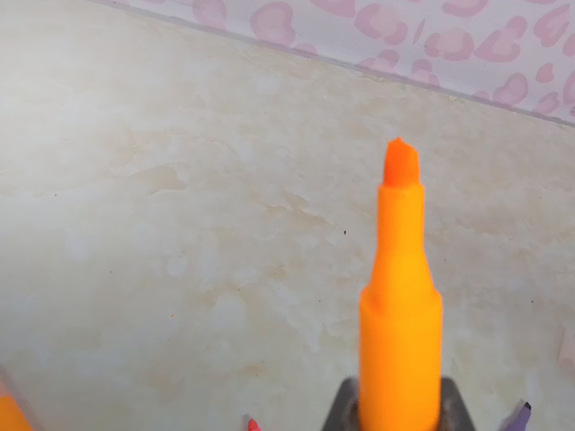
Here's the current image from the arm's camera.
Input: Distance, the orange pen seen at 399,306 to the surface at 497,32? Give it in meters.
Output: 0.604 metres
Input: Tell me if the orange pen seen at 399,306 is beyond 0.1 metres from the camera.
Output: no
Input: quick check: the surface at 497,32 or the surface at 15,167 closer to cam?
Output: the surface at 15,167
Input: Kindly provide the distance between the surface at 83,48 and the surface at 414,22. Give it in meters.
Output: 0.382 metres
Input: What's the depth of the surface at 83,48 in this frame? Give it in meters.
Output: 0.470 metres
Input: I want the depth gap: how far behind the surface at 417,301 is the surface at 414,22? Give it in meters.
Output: 0.470 metres
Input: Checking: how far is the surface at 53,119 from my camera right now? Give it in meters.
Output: 0.414 metres
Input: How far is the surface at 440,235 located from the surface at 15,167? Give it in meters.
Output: 0.359 metres
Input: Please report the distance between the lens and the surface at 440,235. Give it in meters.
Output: 0.420 metres
